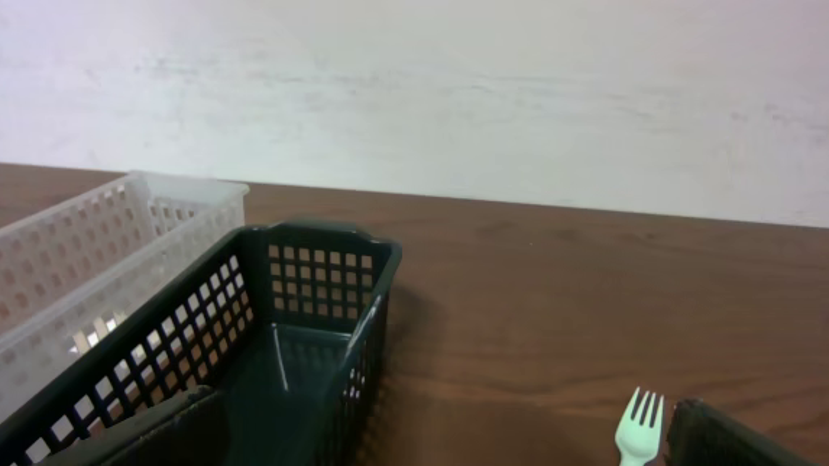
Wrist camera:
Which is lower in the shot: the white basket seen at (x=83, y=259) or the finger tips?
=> the finger tips
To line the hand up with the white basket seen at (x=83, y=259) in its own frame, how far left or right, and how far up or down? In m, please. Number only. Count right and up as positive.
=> [-0.290, -0.083]
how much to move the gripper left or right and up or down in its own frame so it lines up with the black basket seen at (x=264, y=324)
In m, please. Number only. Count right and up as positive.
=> [-0.146, -0.133]
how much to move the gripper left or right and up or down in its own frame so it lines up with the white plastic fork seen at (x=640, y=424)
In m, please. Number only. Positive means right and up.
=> [0.128, -0.157]
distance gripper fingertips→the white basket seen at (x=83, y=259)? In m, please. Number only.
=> 0.400
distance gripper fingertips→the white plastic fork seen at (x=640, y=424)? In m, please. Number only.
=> 0.261
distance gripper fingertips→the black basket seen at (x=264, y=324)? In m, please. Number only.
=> 0.316
